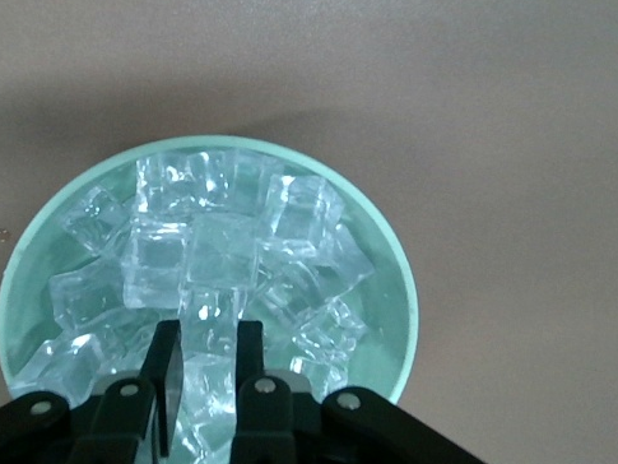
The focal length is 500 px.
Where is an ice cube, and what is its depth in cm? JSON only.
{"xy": [302, 212], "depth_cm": 17.1}
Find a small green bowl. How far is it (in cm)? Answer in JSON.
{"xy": [47, 250], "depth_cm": 16.1}
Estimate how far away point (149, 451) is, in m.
0.10
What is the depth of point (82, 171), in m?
0.20
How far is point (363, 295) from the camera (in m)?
0.18
